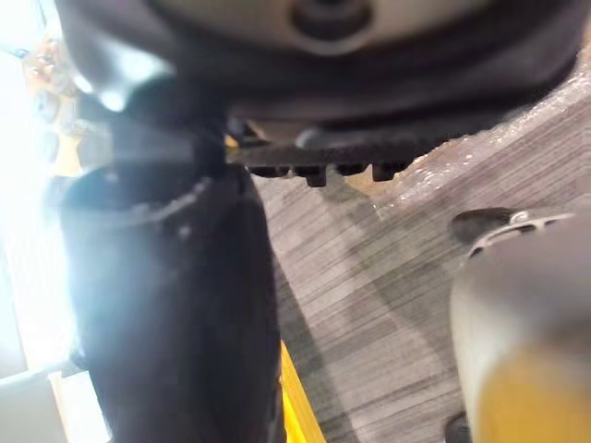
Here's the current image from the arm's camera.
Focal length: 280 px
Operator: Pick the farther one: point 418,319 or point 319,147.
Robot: point 418,319
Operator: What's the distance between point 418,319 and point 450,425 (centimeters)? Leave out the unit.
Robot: 21.1
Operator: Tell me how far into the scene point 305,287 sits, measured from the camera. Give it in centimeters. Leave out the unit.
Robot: 68.7
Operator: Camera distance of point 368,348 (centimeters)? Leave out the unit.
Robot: 62.6
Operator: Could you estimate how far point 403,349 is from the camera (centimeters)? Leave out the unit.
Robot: 59.5
